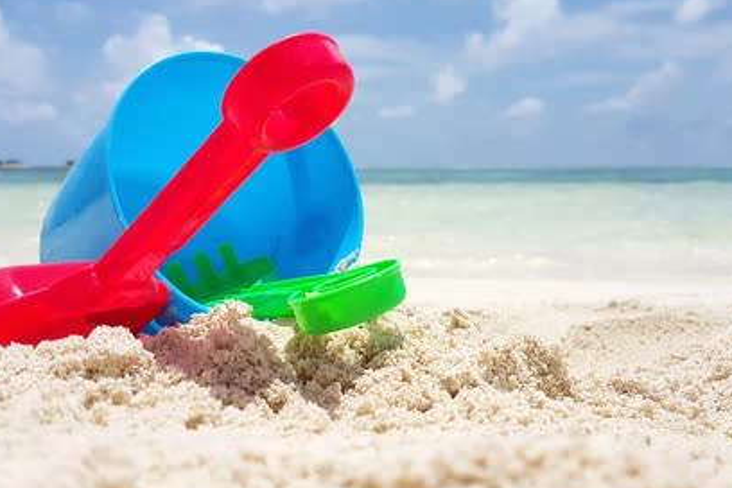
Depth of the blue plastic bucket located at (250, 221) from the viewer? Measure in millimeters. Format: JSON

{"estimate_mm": 679}

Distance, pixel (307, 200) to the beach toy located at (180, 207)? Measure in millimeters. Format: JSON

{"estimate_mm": 231}

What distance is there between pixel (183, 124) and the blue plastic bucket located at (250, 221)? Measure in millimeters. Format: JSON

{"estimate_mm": 74}

